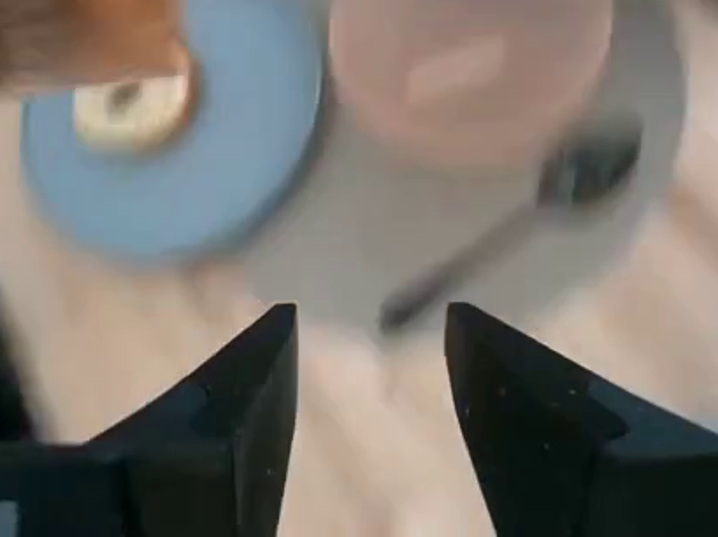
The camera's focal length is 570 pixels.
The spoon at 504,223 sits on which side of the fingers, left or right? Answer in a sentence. To center on the spoon at 504,223, the arm must translate right.
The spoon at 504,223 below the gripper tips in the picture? No.
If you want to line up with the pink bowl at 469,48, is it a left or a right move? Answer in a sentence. Relative to the end effector, the pink bowl at 469,48 falls on the right.
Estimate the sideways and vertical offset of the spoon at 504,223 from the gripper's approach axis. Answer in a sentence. The alignment correction needed for the spoon at 504,223 in the gripper frame is 10.9 cm to the right and 7.7 cm down.
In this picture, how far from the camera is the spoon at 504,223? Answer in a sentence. From the viewpoint of this photo, the spoon at 504,223 is 38.2 cm away.
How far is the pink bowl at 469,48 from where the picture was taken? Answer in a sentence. Looking through the camera, the pink bowl at 469,48 is about 38.1 cm away.
